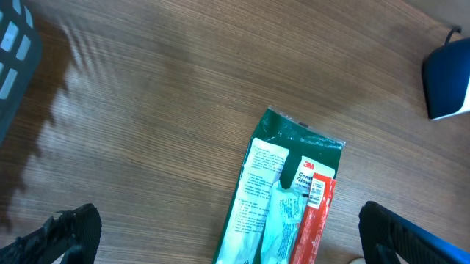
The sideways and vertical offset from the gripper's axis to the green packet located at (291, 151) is 2.9 inches right and 3.5 inches down.
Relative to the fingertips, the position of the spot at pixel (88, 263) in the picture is lower.
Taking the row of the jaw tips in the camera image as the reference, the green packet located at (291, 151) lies above it.
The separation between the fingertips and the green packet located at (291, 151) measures 9.1 inches.
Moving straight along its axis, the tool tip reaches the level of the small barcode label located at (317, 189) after 7.2 inches.
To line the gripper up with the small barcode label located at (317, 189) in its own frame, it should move 4.3 inches right and 5.4 inches down.
